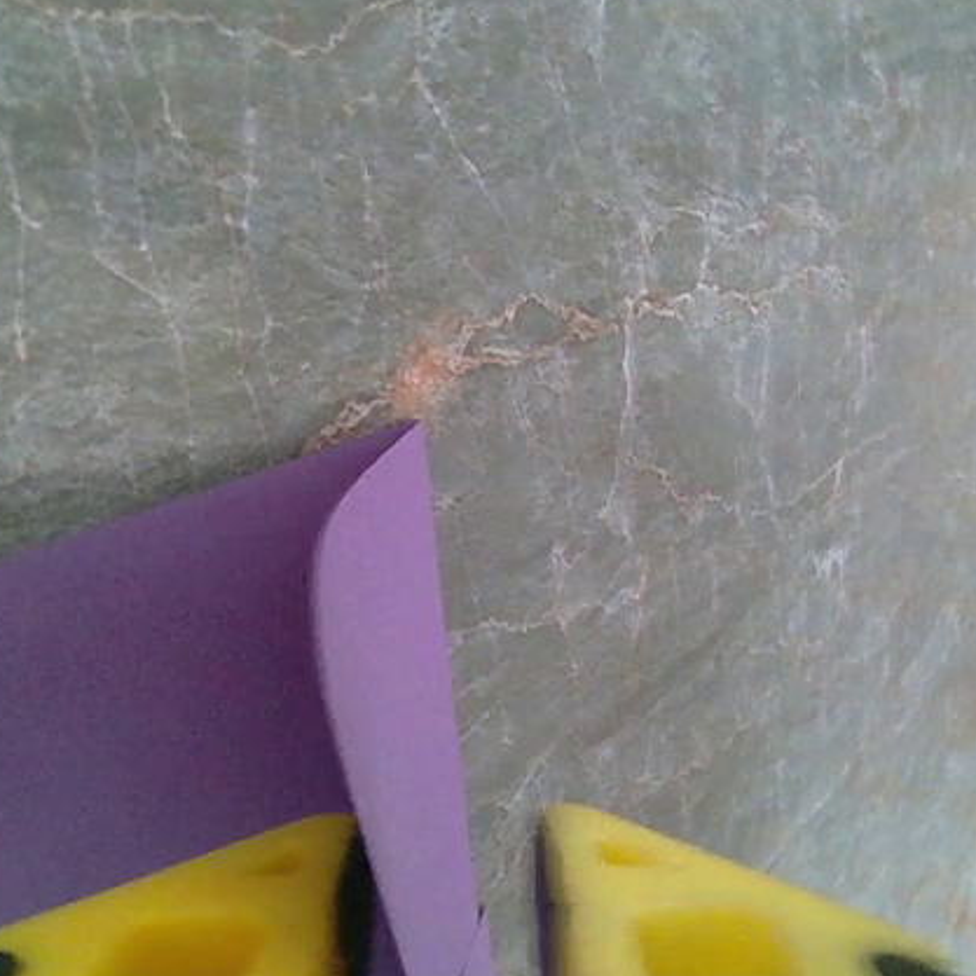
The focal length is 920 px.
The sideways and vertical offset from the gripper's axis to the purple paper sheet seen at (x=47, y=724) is 0.042 m left and 0.011 m up.
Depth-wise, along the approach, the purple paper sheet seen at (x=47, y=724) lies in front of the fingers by 0.007 m.
